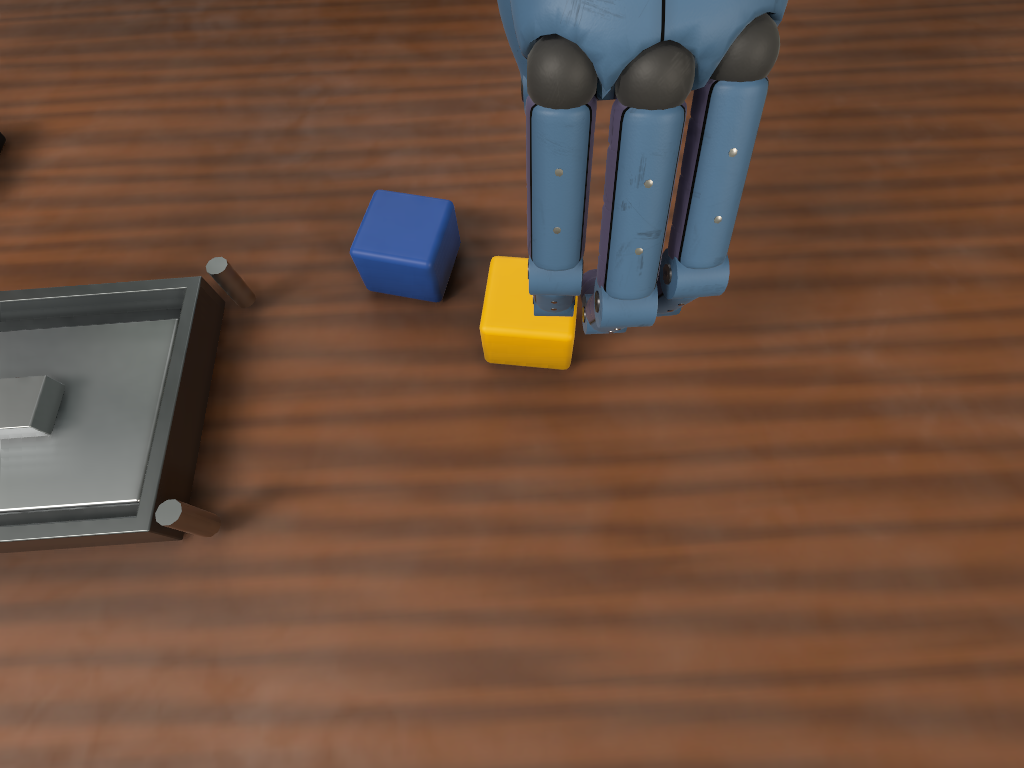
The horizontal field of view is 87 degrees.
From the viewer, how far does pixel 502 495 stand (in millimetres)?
285

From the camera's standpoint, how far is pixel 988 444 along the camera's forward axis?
28.8cm

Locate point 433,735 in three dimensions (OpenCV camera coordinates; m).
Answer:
(-0.035, 0.157, 0.242)

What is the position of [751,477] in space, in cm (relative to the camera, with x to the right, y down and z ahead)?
(12.5, 4.9, 28.5)

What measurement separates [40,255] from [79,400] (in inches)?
5.32

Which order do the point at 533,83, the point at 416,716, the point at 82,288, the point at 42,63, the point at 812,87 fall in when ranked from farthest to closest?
the point at 42,63
the point at 812,87
the point at 82,288
the point at 416,716
the point at 533,83

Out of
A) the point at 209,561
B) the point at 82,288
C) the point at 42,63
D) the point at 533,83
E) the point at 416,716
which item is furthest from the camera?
the point at 42,63

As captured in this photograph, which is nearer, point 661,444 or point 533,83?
point 533,83

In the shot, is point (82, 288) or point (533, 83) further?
point (82, 288)

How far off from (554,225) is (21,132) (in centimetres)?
48.9

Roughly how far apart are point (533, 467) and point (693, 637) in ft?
0.362

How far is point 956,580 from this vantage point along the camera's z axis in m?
0.261

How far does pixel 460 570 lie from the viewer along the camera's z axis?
0.887 feet

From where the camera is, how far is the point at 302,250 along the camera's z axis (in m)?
0.356

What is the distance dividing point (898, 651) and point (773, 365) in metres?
0.149

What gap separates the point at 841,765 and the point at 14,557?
16.04 inches

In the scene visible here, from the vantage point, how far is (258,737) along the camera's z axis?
24.4 cm

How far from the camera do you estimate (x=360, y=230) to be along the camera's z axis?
1.020 feet

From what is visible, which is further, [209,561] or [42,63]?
[42,63]

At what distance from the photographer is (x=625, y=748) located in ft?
0.780

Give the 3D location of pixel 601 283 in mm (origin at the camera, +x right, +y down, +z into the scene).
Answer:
(26, -29, 157)

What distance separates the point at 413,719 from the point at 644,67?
10.39 inches

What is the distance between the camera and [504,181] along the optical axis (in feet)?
1.230
